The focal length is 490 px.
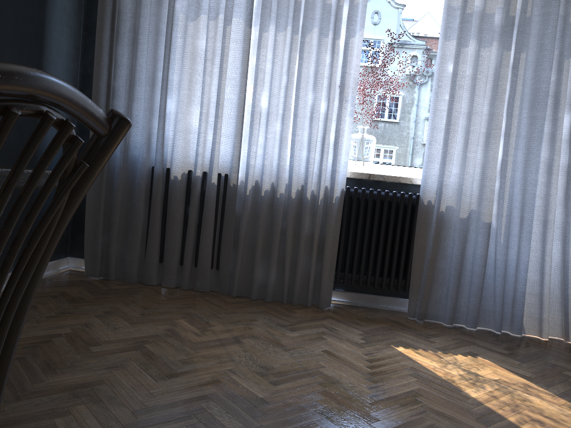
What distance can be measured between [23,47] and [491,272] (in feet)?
9.45

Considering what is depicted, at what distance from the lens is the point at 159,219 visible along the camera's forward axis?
3.06m

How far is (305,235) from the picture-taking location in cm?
293

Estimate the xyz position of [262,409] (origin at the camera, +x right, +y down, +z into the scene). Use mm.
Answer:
(-75, 610, 1609)

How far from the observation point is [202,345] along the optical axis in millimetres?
2139

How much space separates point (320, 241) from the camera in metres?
2.98

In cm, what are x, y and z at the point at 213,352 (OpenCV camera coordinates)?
(-30, 55, 207)

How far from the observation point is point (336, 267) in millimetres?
3144

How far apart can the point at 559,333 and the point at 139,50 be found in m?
2.99

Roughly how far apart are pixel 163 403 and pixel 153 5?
7.73 feet

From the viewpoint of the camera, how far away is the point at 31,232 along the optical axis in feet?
9.53

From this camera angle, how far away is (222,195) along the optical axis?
304cm

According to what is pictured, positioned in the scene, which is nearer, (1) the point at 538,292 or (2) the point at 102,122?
(2) the point at 102,122

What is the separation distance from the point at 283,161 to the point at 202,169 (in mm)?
515

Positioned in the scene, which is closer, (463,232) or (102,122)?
(102,122)

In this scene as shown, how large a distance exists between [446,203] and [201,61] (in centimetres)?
169

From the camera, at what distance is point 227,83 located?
9.79 ft

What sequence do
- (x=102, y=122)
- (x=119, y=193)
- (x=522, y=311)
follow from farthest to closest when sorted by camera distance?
(x=119, y=193) → (x=522, y=311) → (x=102, y=122)

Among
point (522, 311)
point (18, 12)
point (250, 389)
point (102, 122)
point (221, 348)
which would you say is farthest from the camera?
point (522, 311)

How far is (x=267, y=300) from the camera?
2.98m

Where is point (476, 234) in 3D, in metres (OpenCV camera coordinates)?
(1.10, 0.07, 2.84)

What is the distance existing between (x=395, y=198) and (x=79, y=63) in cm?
219
